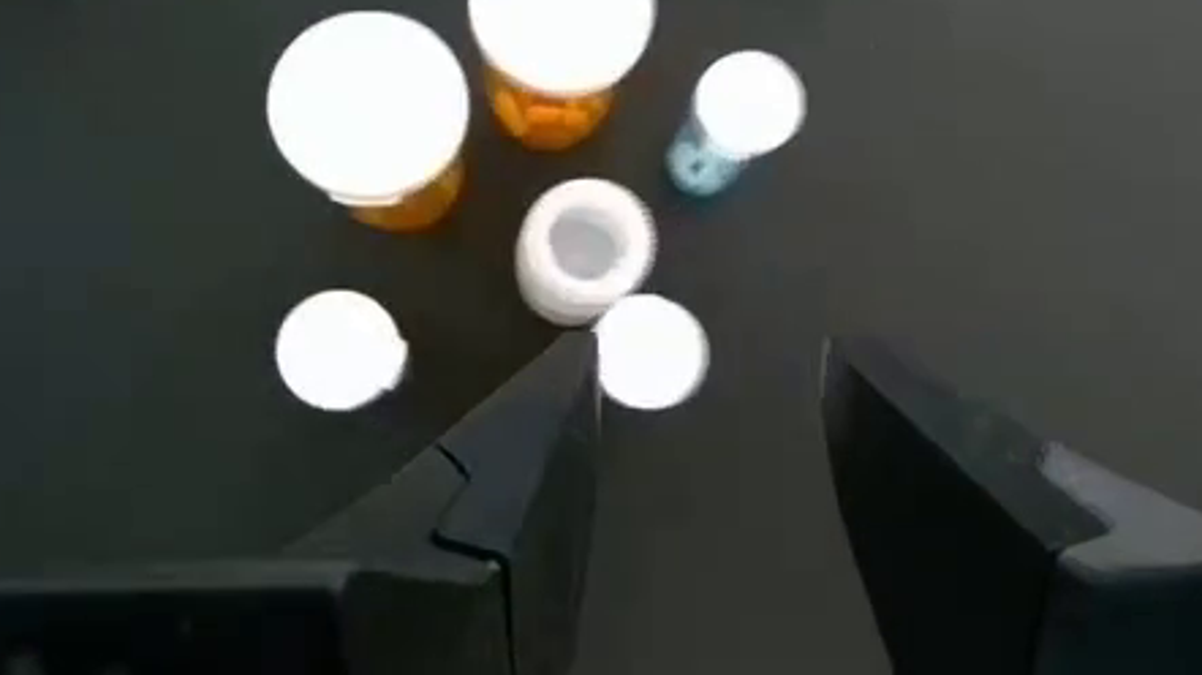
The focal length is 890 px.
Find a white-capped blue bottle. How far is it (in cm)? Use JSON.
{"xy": [746, 112], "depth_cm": 22.5}
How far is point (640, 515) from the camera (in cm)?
26.4
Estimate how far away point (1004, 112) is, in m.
0.30
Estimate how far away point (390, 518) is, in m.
0.06
